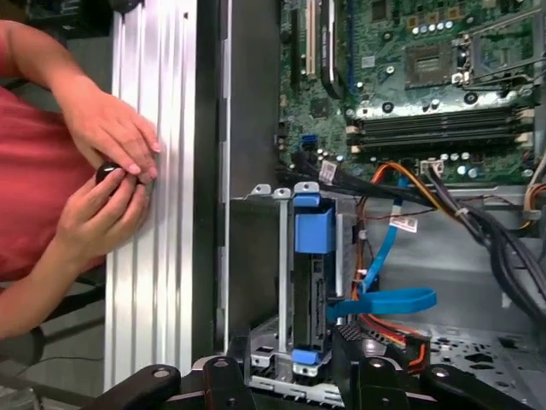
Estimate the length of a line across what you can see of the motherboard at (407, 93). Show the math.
Physical size ≈ 25.4 cm
Edge pixels: (281, 93), (538, 93)
Size in pixels = 538 − 281 = 257 px
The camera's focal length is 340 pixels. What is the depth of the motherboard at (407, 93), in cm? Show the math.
Depth = focal length × physical size ÷ size in pixels = 340 × 25.4 ÷ 257 = 33.6 cm
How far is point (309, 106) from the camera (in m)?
0.39
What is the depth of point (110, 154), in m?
0.45
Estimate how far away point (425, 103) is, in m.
0.33
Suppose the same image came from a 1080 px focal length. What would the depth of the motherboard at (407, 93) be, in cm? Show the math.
Depth = focal length × physical size ÷ size in pixels = 1080 × 25.4 ÷ 257 = 106.7 cm
